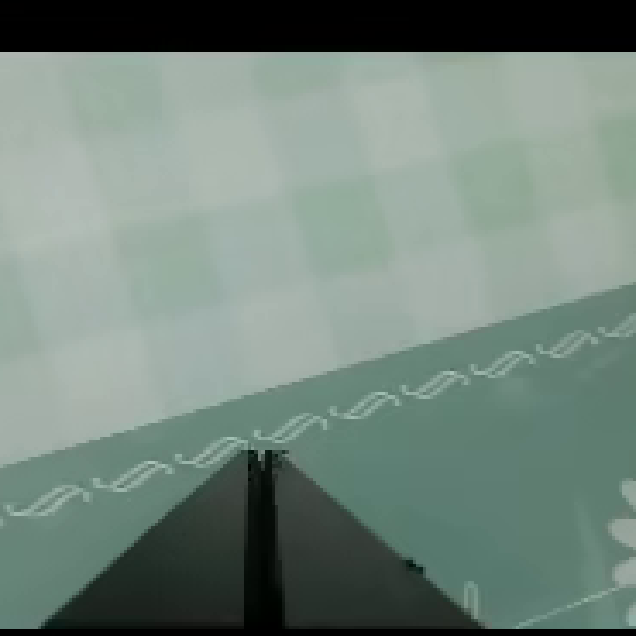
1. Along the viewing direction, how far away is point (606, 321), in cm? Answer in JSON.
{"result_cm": 39.5}
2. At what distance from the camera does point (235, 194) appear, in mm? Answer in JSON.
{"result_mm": 350}
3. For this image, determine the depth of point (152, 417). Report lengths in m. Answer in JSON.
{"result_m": 0.331}
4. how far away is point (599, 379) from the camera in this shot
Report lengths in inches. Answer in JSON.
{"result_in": 15.4}
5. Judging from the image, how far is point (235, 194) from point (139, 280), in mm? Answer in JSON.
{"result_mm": 55}
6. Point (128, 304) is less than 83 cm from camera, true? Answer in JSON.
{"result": true}
